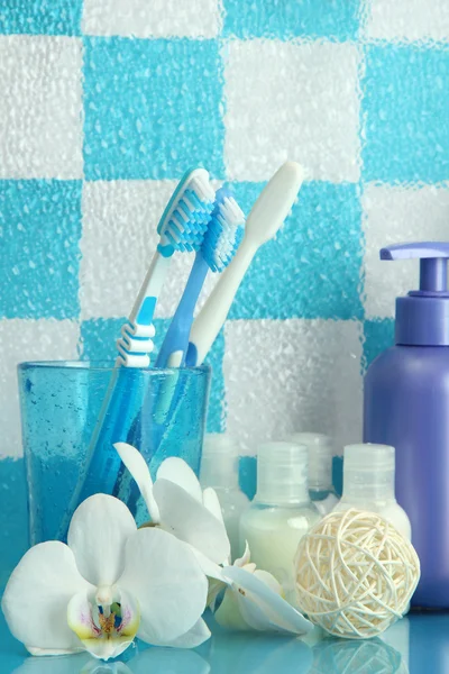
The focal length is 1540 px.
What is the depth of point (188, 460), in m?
0.67
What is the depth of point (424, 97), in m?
0.78
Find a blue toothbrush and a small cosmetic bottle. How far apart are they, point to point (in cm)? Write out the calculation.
Blue toothbrush: at (140, 330), depth: about 64.9 cm
Small cosmetic bottle: at (278, 511), depth: about 67.5 cm
Offset across the image: about 9.9 cm
Depth offset = 67.5 - 64.9 = 2.6 cm
Distance = sqrt(offset across the image^2 + depth offset^2) = sqrt(9.9^2 + 2.6^2) = 10.2 cm
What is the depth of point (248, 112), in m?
0.77
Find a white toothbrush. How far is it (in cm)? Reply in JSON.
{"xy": [244, 256], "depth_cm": 70.2}
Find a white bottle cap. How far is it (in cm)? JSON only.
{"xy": [282, 473], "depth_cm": 67.0}
